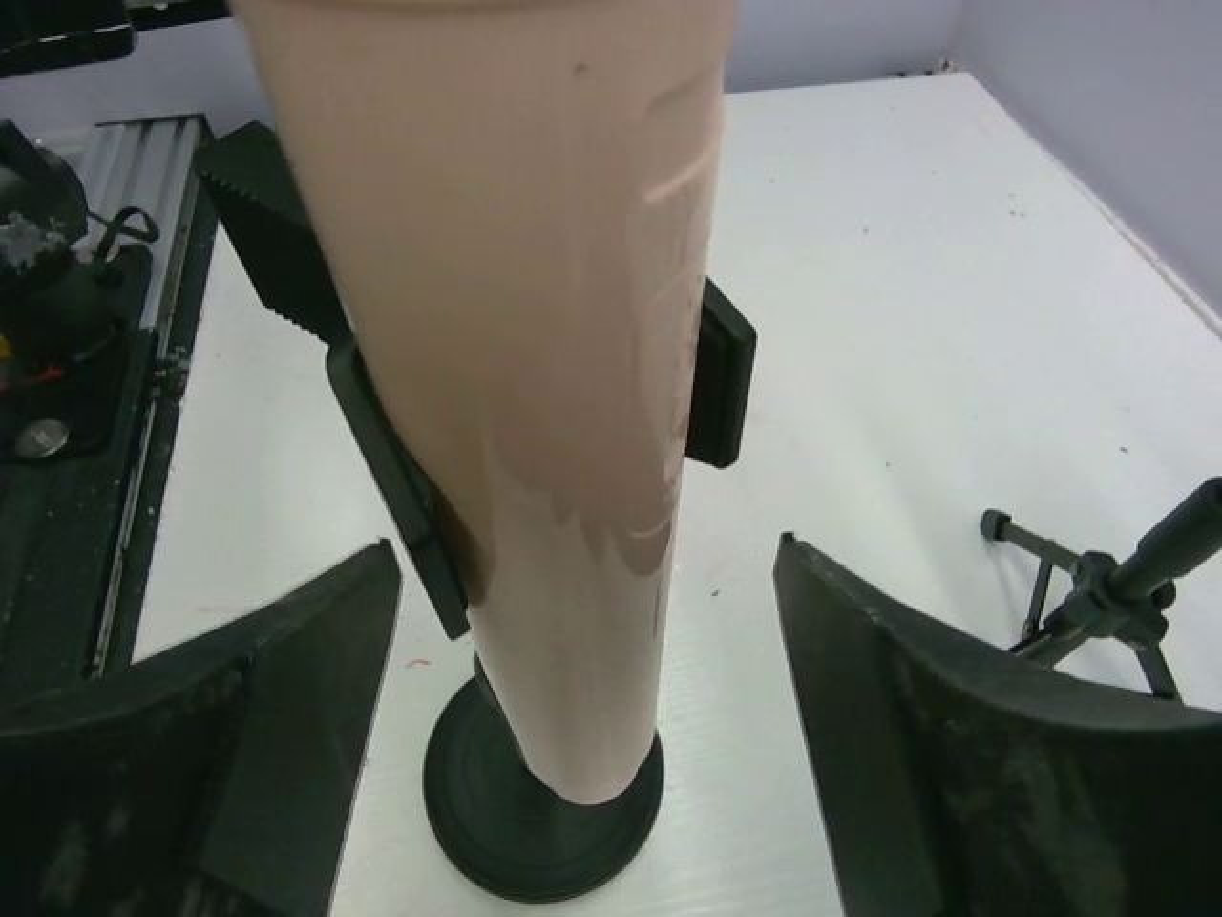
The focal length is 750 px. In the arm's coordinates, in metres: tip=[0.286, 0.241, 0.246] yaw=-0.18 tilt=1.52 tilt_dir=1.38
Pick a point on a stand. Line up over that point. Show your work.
Stand: pixel (1117, 600)
Where the gripper would land: (589, 817)
Error right in the picture ~ 0.208 m
Error up in the picture ~ 0.056 m
Picture right, in the arm's axes = (cos(yaw), sin(yaw)) = (cos(-0.18), sin(-0.18)) = (0.984, -0.179)
Picture up, in the arm's axes = (-sin(yaw), cos(yaw)) = (0.179, 0.984)
Move = error right * picture right + error up * picture up = 0.208 * (0.984, -0.179) + 0.056 * (0.179, 0.984) = (0.215, 0.018) m
Goal = tip + move = (0.286, 0.241) + (0.215, 0.018) = (0.501, 0.259) m
Length of the move = sqrt(0.215**2 + 0.018**2) = 0.216 m
Already lined up (within 0.02 m)? 0.216 >= 0.02, so no
